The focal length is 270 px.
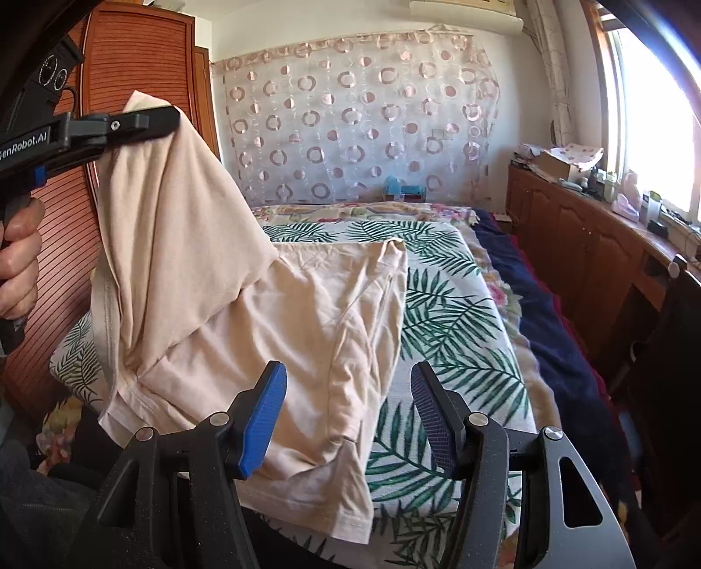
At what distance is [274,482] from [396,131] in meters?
2.18

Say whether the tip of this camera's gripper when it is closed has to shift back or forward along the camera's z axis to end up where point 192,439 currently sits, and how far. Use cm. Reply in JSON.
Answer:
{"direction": "back", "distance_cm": 6.6}

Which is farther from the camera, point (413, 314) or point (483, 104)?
point (483, 104)

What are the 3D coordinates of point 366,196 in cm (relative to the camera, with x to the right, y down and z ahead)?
(14.1, -84.5, 211.8)

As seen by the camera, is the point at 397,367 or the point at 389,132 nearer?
the point at 397,367

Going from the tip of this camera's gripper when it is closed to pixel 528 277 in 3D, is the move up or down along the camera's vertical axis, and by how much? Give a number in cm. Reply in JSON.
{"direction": "up", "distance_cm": 11.8}

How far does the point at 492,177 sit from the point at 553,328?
168.3 centimetres

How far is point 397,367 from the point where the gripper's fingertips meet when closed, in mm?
120

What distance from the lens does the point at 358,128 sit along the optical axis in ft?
5.91

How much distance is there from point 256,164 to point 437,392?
2.45 m

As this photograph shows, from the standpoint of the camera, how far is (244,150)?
78.34 inches

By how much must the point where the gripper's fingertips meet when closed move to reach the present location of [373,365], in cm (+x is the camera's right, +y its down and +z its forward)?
(2.0, 1.9, 9.8)

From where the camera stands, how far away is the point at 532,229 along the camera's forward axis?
4.893 ft

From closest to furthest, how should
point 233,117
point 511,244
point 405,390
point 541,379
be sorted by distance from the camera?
point 405,390, point 541,379, point 511,244, point 233,117

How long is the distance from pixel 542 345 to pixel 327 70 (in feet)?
7.17

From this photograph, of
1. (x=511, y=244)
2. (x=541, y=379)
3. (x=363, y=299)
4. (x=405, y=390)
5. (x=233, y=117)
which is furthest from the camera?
(x=233, y=117)

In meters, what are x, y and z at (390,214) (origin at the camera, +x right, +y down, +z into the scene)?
(0.213, -0.440, 1.355)

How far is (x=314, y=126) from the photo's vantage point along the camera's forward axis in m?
1.82

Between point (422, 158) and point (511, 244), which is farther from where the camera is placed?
point (422, 158)

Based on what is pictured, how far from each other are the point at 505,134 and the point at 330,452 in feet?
7.66

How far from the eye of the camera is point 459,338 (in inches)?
10.13

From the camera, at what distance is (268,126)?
1.85 m

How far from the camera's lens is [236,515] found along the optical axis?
4.3 cm

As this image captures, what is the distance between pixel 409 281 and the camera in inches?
13.48

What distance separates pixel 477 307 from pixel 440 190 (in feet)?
6.47

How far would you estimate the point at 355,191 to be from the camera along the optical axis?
2104 mm

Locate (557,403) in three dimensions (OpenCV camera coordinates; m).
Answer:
(0.464, 0.230, 0.447)
